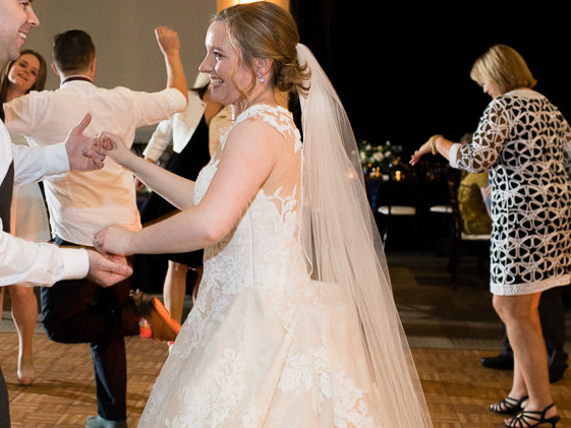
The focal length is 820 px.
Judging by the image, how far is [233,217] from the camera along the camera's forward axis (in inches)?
75.3

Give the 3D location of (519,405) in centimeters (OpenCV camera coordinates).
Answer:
(106, 87, 388)

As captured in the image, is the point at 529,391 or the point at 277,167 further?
the point at 529,391

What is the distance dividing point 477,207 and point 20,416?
183 inches

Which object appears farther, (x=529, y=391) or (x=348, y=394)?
(x=529, y=391)

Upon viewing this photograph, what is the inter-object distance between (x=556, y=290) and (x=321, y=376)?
2.93m

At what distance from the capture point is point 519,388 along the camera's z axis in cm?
388

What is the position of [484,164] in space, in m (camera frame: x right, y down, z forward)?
(0.86, -0.22, 3.61)

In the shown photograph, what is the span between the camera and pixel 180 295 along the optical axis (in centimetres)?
476

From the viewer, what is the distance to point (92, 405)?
3.82 meters

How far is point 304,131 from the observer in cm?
236

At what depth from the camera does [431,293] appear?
7103 millimetres

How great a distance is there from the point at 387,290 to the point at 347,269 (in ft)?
0.46

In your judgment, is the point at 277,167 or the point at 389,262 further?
the point at 389,262

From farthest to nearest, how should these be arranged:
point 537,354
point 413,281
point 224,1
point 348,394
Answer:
point 224,1 → point 413,281 → point 537,354 → point 348,394

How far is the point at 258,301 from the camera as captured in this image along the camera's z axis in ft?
6.82

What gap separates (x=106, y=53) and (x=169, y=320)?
9.46 m

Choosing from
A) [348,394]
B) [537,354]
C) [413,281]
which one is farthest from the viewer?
[413,281]

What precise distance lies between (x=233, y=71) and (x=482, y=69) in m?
1.89

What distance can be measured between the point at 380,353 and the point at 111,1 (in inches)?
408

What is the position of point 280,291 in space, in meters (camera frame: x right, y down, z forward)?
(-0.01, 0.20, 2.10)

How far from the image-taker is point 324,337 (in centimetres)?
206

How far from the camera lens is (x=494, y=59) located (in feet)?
12.0
